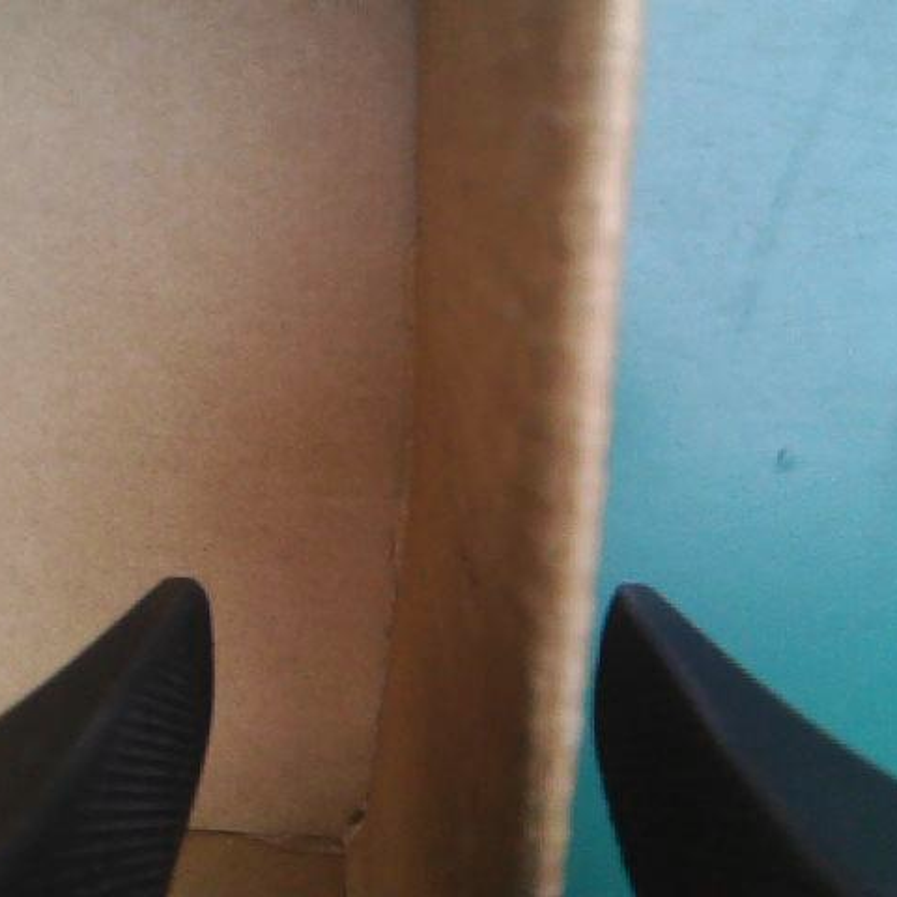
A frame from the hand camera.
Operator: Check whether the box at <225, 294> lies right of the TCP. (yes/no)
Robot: No.
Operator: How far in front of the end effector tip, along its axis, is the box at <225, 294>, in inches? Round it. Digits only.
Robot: 2
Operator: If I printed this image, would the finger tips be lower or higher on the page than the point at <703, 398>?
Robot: Lower.
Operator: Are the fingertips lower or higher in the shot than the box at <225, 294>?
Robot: Lower.
